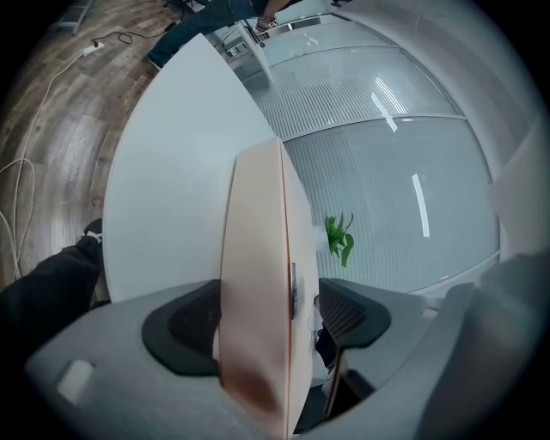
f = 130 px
The spot at pixel (336, 211): less than 60 inches from camera? Return a boolean. True
What's the camera's distance to the spot at pixel (169, 116) (inches)? 3.2
please estimate depth for the spot at pixel (375, 237)
Measure in inches. 23.4
What's the straight distance from the spot at pixel (296, 153) over to the spot at pixel (375, 237) (inches)? 26.8
The spot at pixel (375, 202) from the spot at pixel (206, 153), distance (inches)? 30.8
Does the spot at pixel (206, 153) appear closer to the camera than the spot at pixel (296, 153) in this picture? Return a boolean. True
camera to the spot at pixel (372, 113) distance pls
Measure in inches. 23.1
Distance from camera to the spot at pixel (375, 202): does it exceed 10 inches? Return a boolean. True
